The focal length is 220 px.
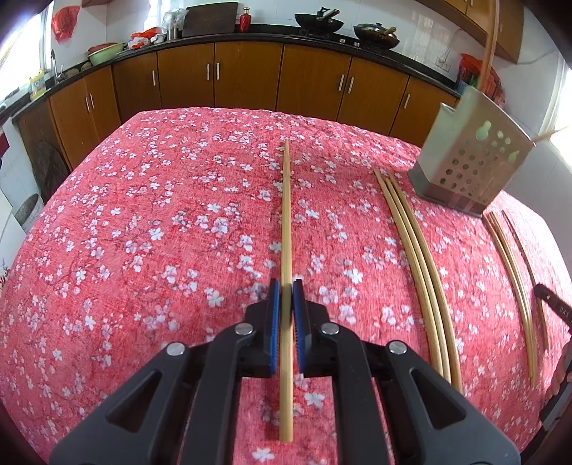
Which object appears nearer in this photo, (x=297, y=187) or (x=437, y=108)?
(x=297, y=187)

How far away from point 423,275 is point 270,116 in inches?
10.79

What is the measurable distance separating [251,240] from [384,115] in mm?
1378

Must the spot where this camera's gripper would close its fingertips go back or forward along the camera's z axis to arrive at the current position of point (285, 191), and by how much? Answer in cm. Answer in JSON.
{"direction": "forward", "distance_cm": 4.9}

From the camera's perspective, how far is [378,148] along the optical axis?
268 millimetres

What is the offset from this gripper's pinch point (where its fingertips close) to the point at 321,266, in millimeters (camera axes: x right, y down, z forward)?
(24, -13, 12)

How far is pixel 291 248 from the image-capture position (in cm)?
14.3

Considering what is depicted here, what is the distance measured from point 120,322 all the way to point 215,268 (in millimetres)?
73

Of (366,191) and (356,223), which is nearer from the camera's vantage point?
(356,223)

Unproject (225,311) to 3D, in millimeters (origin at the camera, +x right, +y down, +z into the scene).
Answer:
(-34, 44, 115)

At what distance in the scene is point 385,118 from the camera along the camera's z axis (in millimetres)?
1137

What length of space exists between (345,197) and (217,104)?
4.149ft

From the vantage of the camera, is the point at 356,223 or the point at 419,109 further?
the point at 419,109

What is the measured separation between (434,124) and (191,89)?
1.322 meters

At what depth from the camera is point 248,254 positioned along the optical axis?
14.1cm

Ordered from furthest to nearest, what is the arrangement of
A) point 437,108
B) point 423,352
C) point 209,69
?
point 437,108 → point 209,69 → point 423,352

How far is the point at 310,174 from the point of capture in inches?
8.05

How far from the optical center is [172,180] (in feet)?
0.581

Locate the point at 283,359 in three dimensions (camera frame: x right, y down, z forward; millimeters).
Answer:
(-1, 64, 100)

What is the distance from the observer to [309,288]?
0.433 feet

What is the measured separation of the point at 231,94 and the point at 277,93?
0.863 feet

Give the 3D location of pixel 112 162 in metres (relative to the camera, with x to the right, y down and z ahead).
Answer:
(-0.201, -0.082, 0.188)

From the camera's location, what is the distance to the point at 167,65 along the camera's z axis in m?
0.860

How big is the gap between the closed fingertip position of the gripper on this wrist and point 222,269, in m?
0.041

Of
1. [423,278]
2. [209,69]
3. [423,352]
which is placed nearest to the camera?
[423,352]

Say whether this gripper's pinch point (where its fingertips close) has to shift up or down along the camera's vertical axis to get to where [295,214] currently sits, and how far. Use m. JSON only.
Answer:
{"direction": "up", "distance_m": 0.050}

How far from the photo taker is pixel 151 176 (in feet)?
0.588
